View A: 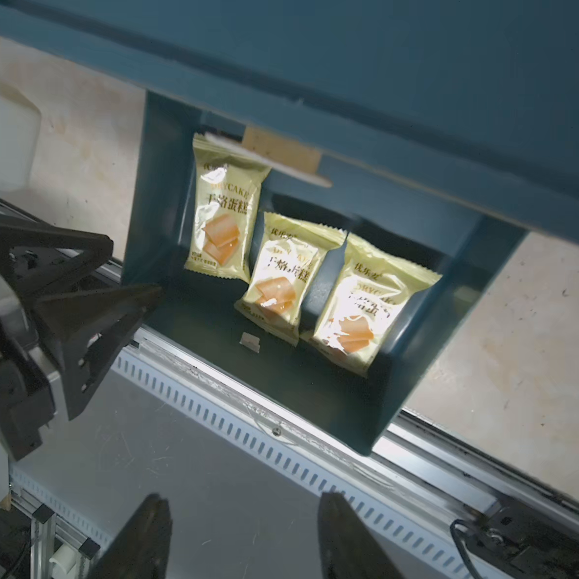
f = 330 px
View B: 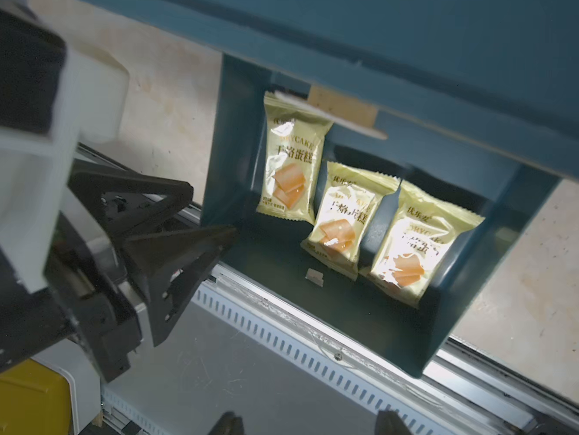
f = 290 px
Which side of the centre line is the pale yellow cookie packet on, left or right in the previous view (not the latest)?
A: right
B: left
A
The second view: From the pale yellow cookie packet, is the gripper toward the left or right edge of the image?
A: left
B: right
A
